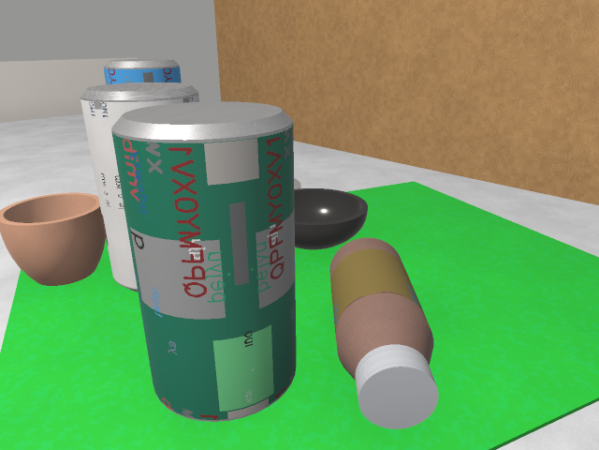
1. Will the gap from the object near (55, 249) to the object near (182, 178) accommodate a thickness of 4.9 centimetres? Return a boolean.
True
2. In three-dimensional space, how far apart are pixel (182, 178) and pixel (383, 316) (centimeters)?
Approx. 9.9 centimetres.
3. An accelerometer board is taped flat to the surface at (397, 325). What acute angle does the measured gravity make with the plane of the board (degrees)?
Approx. 67 deg.
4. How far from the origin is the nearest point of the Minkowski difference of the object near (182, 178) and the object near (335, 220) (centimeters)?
Approx. 8.4 centimetres.
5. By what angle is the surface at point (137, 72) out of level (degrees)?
Approx. 88 deg.
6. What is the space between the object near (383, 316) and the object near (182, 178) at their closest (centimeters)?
Approx. 1.8 centimetres.
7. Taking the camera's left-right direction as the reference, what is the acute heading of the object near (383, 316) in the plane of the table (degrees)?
Approx. 89 deg.
